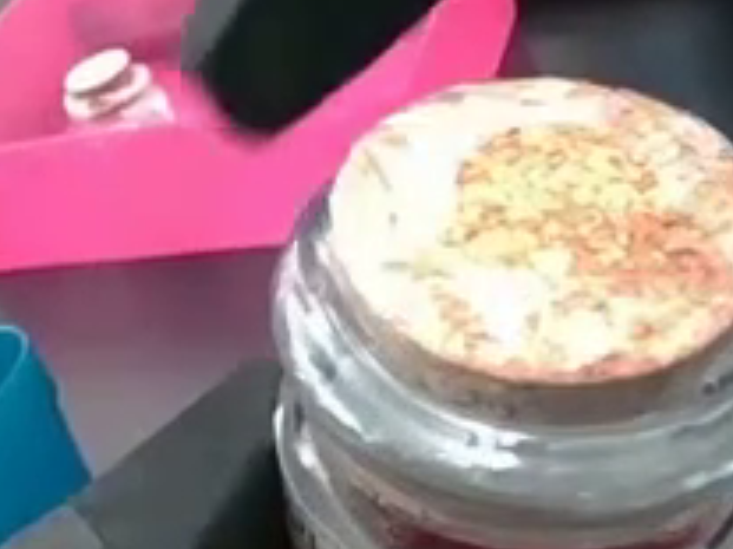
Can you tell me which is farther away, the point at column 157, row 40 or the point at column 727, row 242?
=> the point at column 157, row 40
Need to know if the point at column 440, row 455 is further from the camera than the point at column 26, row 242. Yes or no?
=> no
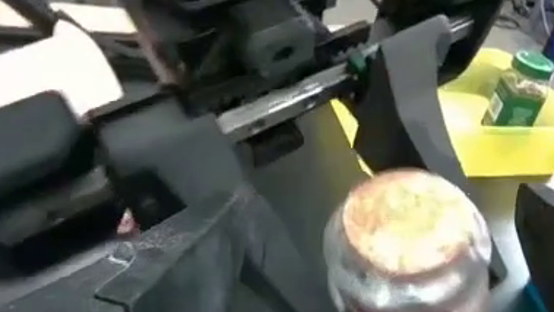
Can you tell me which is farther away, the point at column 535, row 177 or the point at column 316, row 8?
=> the point at column 535, row 177
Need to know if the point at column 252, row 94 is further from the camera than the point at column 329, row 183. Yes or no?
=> no
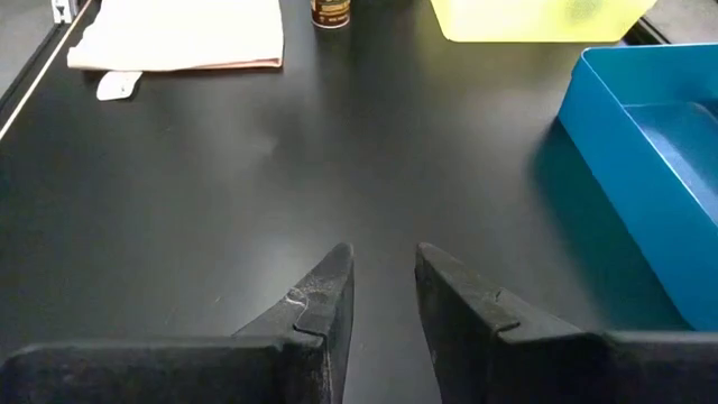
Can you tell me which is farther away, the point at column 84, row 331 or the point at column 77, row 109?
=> the point at column 77, row 109
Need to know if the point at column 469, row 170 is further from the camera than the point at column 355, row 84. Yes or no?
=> no
